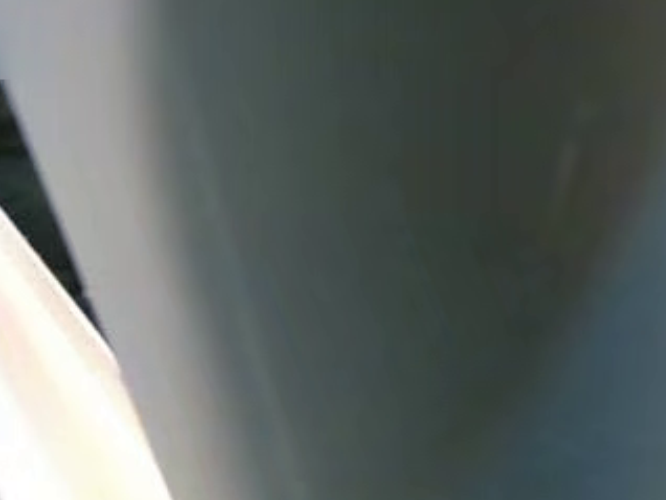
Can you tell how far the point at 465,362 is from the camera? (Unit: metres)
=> Somewhere near 0.047 metres.
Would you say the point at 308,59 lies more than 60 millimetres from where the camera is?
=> No.
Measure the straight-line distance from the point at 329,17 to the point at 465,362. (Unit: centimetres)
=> Estimated: 2.0 centimetres.
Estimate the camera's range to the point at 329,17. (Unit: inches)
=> That's 1.7 inches.
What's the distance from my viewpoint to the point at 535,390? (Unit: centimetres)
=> Around 4.7 centimetres.
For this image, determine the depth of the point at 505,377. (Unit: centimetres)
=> It's about 4.7 centimetres away.
